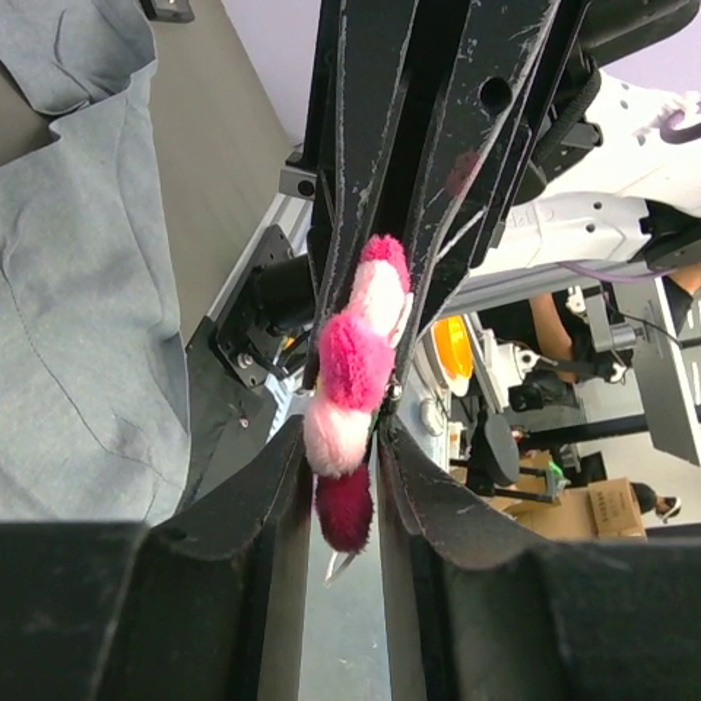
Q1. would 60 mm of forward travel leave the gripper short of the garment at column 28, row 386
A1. yes

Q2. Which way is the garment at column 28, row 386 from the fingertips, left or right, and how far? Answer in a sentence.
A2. With respect to the gripper tips, the lateral displacement of the garment at column 28, row 386 is 164 mm left.

